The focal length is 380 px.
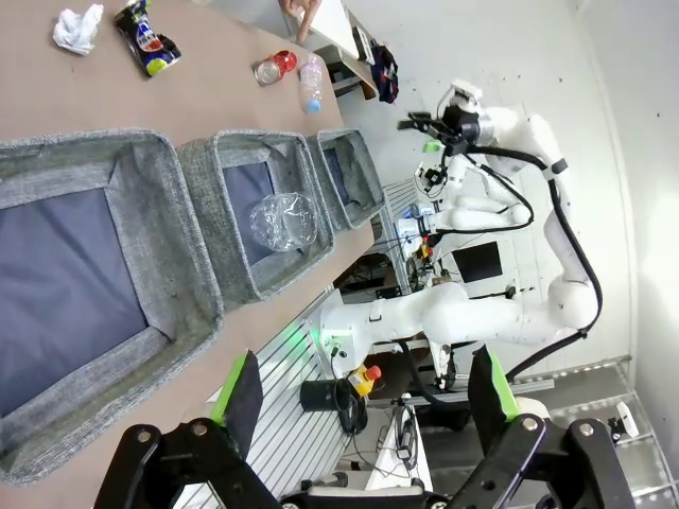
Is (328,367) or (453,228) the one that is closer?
(328,367)

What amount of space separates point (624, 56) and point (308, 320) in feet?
10.31

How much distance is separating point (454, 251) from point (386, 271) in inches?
28.00

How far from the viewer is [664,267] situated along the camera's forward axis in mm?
2354

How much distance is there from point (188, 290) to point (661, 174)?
10.546 feet

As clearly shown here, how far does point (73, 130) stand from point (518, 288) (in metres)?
3.61

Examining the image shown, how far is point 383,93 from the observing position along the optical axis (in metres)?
2.61

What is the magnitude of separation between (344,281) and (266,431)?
6.108 ft

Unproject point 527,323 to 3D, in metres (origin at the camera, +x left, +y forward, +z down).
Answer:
(-0.438, 0.833, 0.149)

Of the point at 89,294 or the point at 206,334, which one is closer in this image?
the point at 89,294

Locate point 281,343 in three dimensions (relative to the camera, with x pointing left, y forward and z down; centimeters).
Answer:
(14.4, 88.0, 19.2)

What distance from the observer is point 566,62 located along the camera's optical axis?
2.76 meters

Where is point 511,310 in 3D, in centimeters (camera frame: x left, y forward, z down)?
(-40.6, 86.1, 11.8)

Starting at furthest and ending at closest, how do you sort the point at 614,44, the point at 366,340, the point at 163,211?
the point at 614,44
the point at 366,340
the point at 163,211

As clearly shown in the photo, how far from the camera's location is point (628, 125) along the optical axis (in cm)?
249.1

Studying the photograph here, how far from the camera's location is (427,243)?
232.5 centimetres

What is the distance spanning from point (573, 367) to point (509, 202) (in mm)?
2609

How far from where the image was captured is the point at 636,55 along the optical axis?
1.96 meters

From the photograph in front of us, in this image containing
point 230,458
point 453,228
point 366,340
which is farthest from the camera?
point 453,228

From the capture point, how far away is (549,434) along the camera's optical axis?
0.09 metres

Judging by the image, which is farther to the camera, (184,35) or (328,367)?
(328,367)

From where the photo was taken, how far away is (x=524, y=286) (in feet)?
10.92

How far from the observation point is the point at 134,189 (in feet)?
1.23
